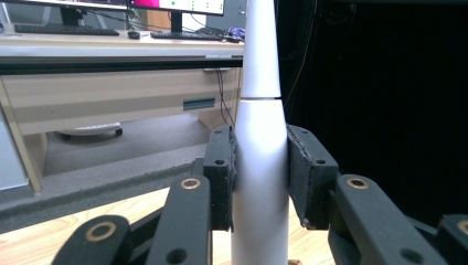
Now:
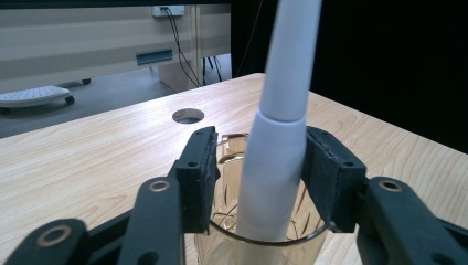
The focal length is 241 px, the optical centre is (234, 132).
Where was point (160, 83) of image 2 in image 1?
[199, 122]
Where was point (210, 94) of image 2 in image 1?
hidden
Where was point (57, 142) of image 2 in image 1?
[137, 216]
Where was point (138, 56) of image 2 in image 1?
[185, 103]
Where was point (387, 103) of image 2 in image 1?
[425, 177]
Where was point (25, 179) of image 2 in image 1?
hidden
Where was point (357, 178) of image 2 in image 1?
on the gripper
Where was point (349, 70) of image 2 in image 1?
[384, 137]
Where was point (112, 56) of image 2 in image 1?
[163, 102]
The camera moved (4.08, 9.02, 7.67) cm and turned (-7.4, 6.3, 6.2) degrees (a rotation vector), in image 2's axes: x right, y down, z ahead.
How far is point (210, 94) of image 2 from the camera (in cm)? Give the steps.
In image 1: hidden, so can't triangulate
Estimated depth ≈ 44.5 cm
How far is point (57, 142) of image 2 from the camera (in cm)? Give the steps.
In image 1: (137, 216)
Lens distortion: small
With the camera's turn undone = (137, 216) rotated by (7.4, -6.3, -6.2) degrees = (118, 197)
Disparity in x = 118 - 57 = 61 px
Pixels from centre = 118 - 234 = -116 px
Depth = (focal length × move right - pixels from centre × move ahead) / disparity = (241 × 4.08 - (-116) × 7.67) / 61 = (983.28 - (-889.72)) / 61 = 1873 / 61 = 30.7 cm
